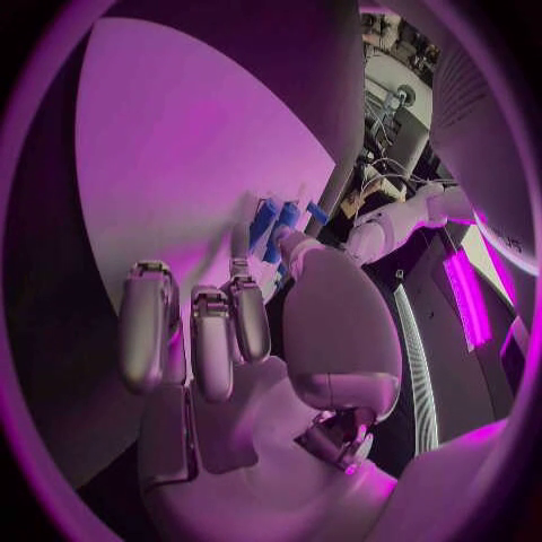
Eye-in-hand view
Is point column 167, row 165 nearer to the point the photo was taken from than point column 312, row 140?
yes
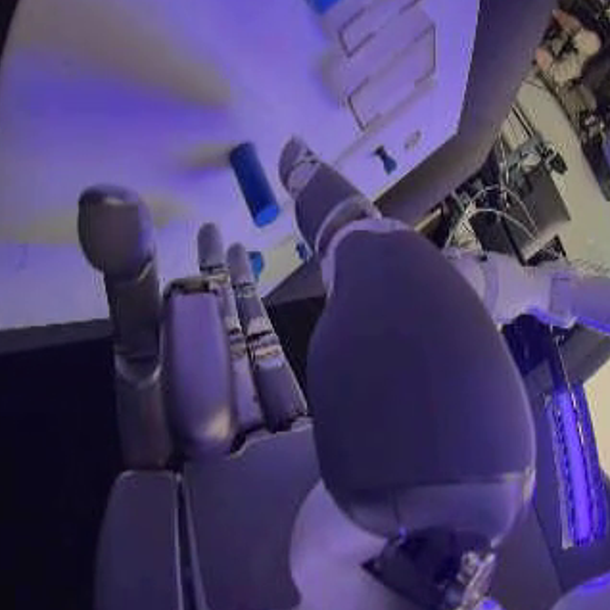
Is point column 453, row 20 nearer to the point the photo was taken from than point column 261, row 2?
no
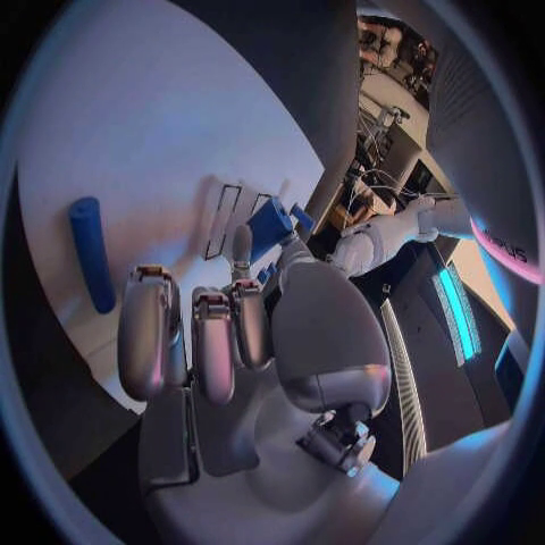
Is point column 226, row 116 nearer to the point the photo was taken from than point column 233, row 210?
yes
